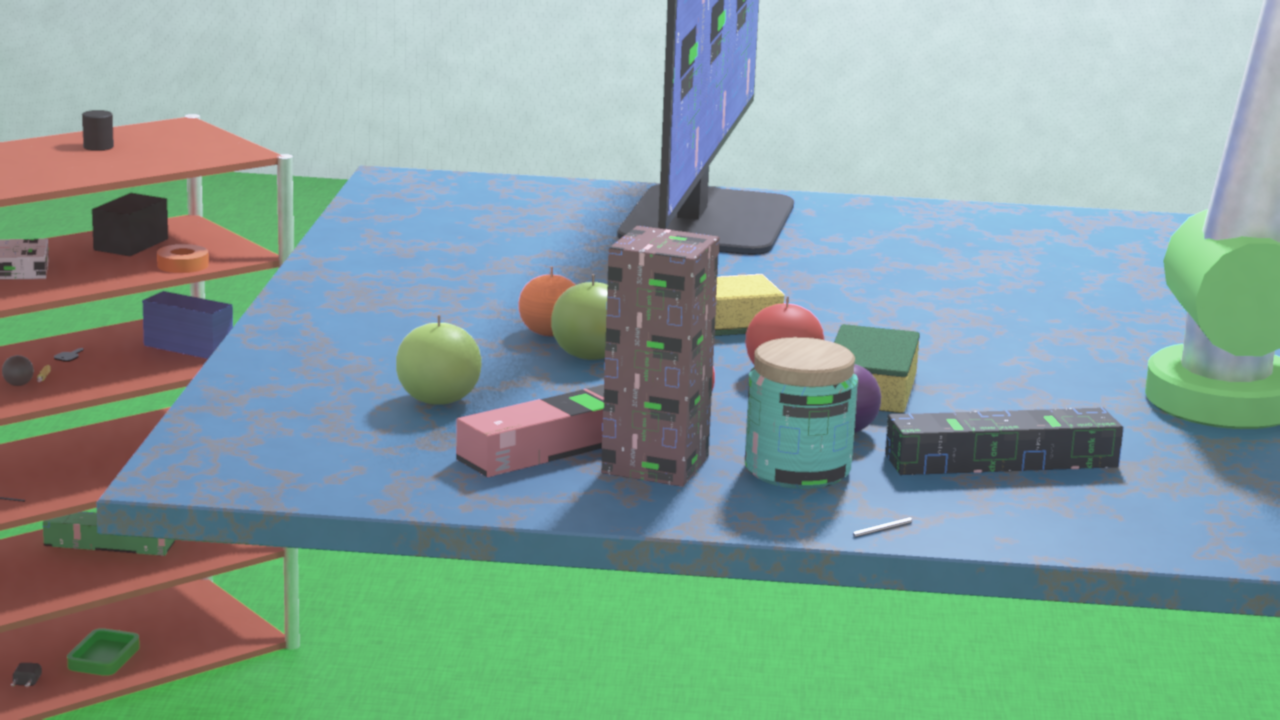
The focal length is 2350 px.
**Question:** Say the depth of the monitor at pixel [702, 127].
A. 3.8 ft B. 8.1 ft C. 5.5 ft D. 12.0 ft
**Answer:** B

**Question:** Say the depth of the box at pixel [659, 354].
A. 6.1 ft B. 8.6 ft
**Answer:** A

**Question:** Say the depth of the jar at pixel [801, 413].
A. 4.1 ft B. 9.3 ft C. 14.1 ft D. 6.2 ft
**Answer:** D

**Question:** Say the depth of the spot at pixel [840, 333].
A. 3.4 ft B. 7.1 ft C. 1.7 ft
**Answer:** B

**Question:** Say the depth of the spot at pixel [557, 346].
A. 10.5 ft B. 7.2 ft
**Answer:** B

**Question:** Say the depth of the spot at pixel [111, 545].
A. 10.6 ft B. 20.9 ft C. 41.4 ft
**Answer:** A

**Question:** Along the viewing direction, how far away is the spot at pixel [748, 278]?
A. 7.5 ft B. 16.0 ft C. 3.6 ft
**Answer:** A

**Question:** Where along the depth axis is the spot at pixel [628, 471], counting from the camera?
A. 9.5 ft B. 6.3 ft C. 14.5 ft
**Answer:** B

